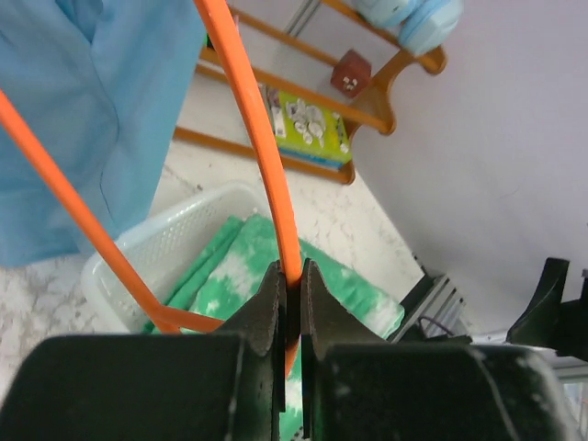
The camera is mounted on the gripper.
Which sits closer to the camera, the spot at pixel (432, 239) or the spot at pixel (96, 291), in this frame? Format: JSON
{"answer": "spot at pixel (96, 291)"}
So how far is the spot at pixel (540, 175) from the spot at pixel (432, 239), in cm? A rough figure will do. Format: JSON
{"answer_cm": 28}
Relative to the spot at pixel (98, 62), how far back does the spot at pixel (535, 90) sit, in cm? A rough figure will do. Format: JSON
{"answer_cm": 40}
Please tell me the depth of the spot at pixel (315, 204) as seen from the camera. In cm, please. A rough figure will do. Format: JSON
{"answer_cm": 74}
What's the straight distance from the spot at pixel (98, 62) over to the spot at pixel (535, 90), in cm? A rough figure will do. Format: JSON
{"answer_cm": 71}
